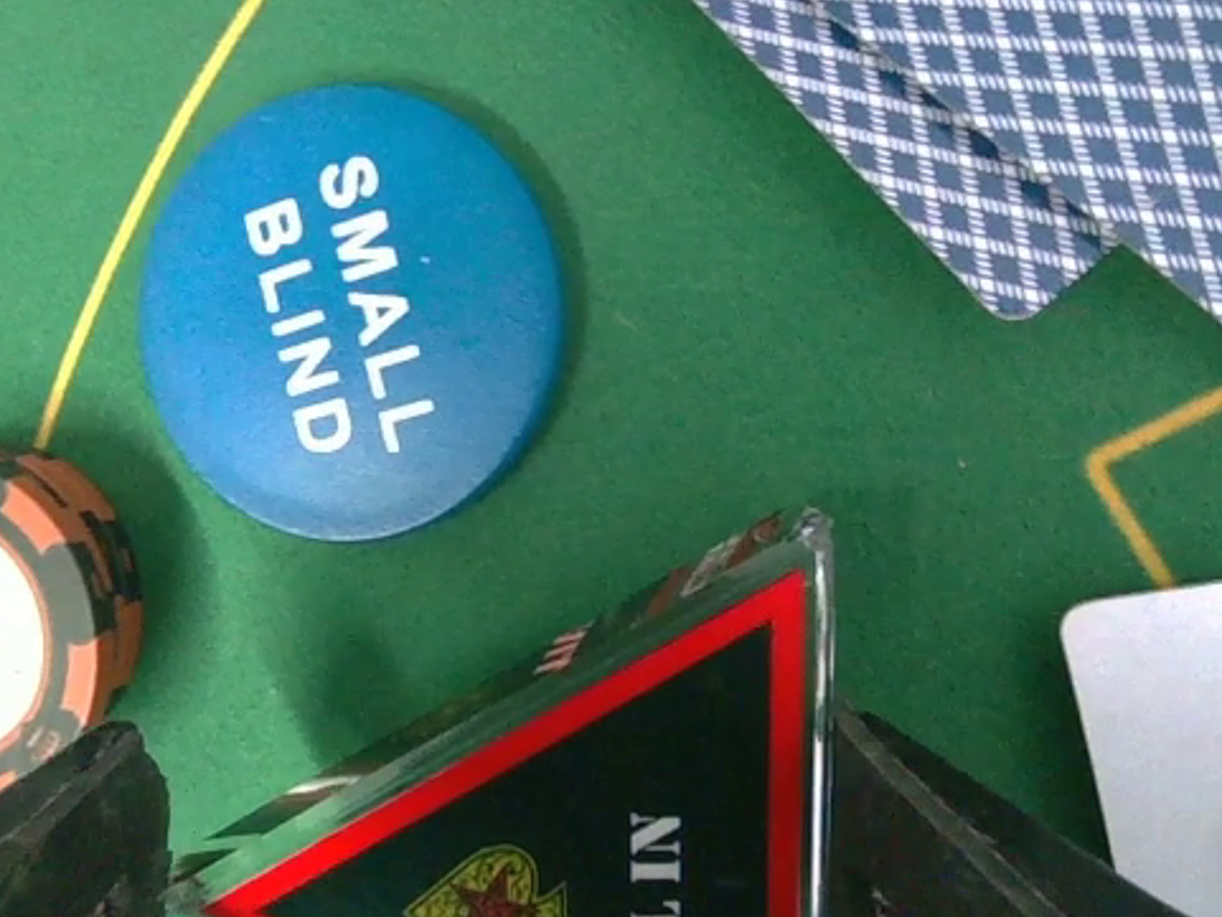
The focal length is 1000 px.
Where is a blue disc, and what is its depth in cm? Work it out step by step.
Pixel: (354, 298)
Endpoints: (351, 87), (351, 539)
Size in pixels = 539 - 87 = 452 px
Actual size ~ 4.7 cm
Depth = focal length * actual size / size in pixels = 1000 * 4.7 / 452 = 10.4 cm
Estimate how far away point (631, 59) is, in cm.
10.0
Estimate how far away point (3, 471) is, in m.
0.109
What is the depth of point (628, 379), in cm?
10.1
